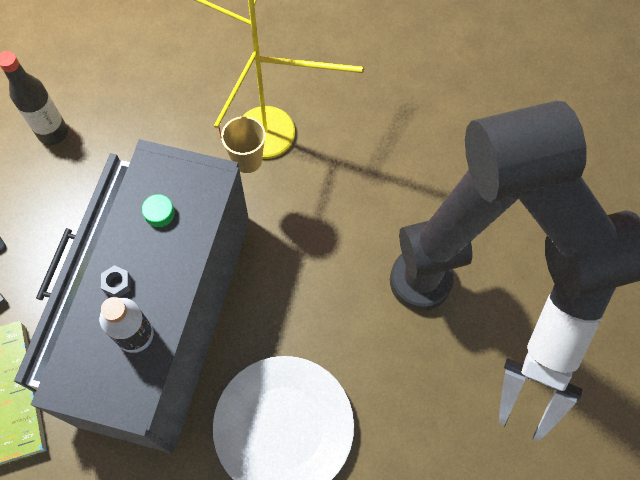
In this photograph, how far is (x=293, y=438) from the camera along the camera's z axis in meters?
1.187

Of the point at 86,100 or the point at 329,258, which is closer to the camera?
the point at 329,258

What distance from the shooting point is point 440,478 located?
3.836ft

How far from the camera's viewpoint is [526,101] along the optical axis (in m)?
1.447

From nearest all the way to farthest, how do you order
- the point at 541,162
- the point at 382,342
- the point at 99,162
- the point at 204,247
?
1. the point at 541,162
2. the point at 204,247
3. the point at 382,342
4. the point at 99,162

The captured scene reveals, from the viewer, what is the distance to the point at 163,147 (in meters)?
1.155

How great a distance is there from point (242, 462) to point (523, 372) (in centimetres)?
49.8

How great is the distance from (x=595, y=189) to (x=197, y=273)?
30.58 inches

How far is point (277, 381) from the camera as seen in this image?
121.9cm

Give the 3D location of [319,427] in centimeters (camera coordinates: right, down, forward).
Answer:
(-0.1, 30.8, 119.4)

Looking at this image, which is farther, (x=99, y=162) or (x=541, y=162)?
(x=99, y=162)

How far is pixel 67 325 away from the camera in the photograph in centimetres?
104.2

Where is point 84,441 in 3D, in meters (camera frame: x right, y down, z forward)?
(-0.385, 0.329, 1.185)

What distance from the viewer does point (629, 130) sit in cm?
142.3

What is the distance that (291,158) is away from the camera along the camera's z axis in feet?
4.565

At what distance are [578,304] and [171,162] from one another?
64.7 cm

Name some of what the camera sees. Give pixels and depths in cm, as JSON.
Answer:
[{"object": "cup", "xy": [244, 141], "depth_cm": 119.9}]

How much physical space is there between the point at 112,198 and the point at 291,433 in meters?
0.481
